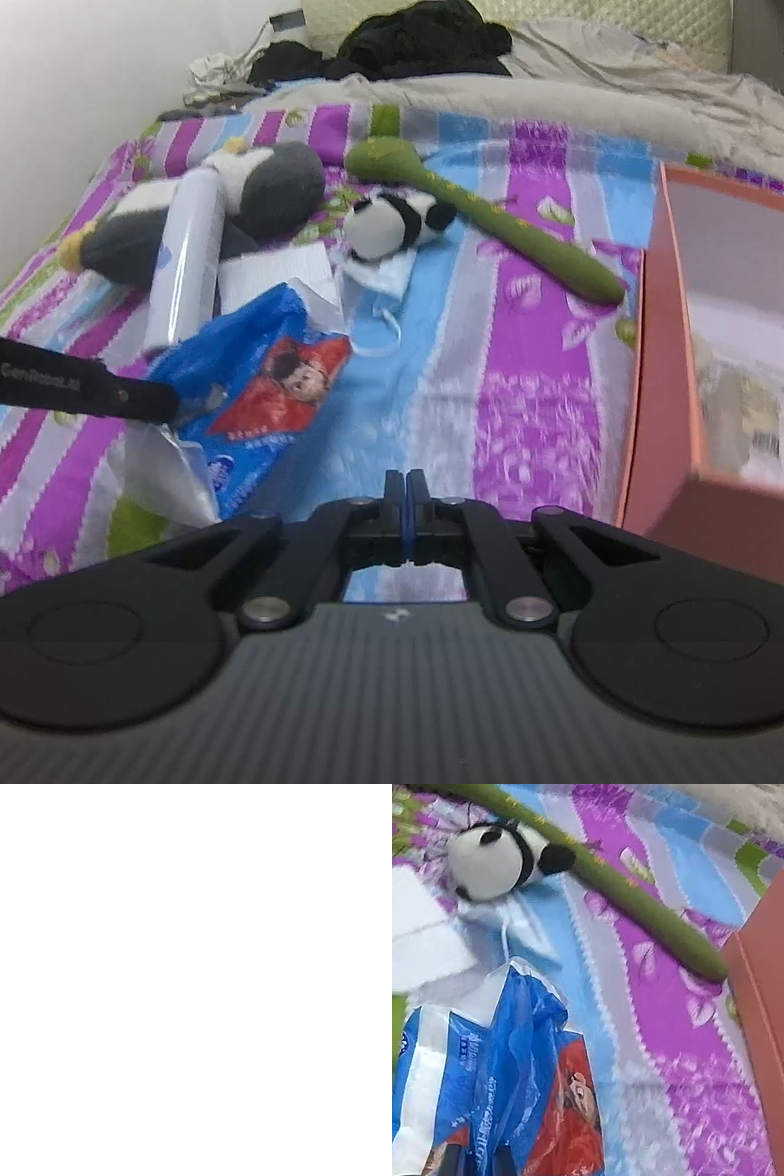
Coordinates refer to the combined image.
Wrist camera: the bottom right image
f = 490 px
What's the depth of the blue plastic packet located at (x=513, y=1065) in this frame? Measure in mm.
166 millimetres

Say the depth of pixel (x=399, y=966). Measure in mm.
306 millimetres

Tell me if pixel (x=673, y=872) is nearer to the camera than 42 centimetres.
nope

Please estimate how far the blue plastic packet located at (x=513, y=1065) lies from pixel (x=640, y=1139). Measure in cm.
15.3 centimetres

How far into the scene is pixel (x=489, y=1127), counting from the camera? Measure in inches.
5.9 inches

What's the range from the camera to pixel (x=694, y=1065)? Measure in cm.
35.5 centimetres

